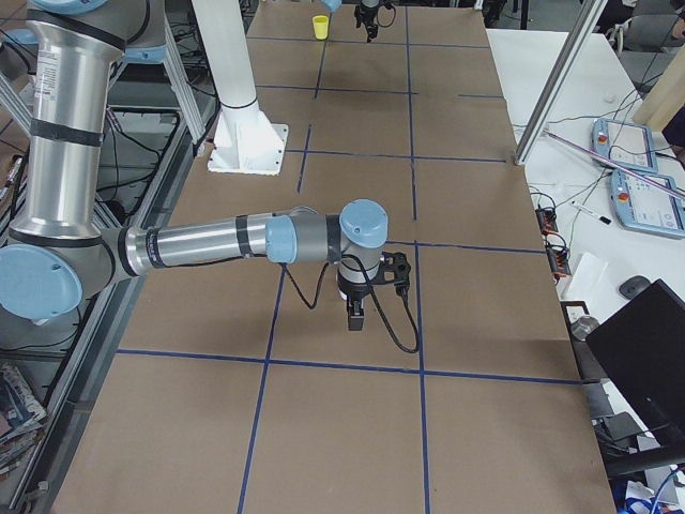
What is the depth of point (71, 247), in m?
0.574
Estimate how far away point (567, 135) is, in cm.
170.5
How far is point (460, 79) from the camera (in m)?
1.772
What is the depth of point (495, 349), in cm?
104.2
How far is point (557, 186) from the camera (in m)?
1.513
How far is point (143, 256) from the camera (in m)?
0.718
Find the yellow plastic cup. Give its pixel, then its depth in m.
(320, 23), 1.914 m
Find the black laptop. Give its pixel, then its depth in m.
(641, 347), 0.828 m
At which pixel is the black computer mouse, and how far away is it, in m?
(632, 286), 1.239 m
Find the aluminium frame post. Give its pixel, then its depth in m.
(587, 18), 1.016 m
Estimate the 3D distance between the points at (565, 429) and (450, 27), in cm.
193.7
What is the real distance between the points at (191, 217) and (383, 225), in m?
0.892
